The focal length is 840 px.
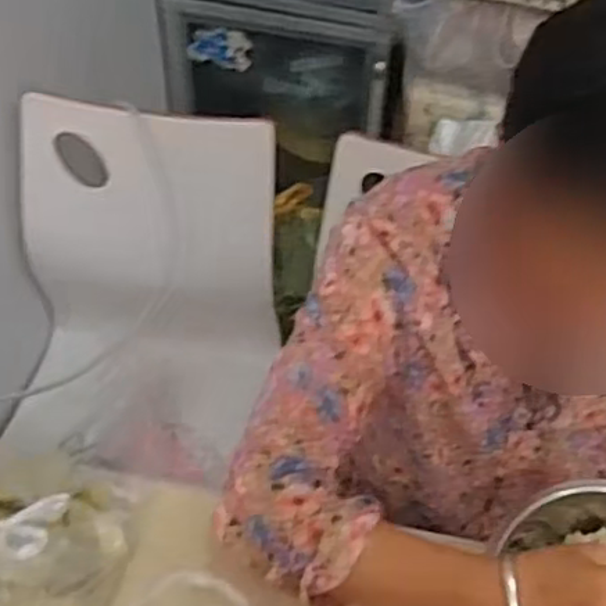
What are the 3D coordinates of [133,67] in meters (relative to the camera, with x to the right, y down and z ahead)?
(-0.302, -0.424, 1.588)

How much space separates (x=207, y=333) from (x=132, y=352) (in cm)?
10.3

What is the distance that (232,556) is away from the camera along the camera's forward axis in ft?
2.24

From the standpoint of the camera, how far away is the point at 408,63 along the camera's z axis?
1.55m

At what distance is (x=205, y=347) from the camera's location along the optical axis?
1192 mm

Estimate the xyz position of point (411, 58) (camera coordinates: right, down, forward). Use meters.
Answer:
(0.199, -0.442, 1.547)

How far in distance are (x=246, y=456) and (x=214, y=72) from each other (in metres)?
1.21

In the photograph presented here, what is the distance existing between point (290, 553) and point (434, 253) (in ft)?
0.94

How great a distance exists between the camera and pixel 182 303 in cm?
116.9

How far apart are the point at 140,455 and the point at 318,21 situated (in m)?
0.86

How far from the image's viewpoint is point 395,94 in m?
1.59

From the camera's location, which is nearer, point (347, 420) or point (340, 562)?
point (340, 562)

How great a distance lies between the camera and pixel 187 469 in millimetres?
1179

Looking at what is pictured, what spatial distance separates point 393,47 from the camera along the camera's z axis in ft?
5.08

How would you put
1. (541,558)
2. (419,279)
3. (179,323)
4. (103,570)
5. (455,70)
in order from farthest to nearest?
(455,70)
(179,323)
(419,279)
(103,570)
(541,558)

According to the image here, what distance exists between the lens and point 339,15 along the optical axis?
155.0 cm

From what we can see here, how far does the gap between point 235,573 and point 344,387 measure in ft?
0.57

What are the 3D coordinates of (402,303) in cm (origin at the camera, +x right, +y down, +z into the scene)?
(8.8, 0.0, 73.1)

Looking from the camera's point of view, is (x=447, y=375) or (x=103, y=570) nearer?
(x=103, y=570)

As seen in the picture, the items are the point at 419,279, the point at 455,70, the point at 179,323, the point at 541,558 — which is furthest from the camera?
the point at 455,70

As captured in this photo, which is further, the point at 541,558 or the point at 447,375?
the point at 447,375

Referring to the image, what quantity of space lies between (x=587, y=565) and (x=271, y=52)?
131.7 centimetres

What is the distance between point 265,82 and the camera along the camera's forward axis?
5.658 ft
